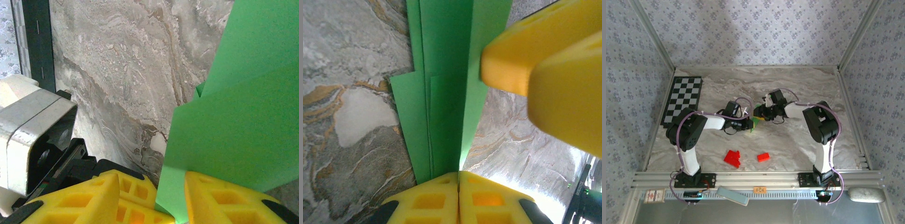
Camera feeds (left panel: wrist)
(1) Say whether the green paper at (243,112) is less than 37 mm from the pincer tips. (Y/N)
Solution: N
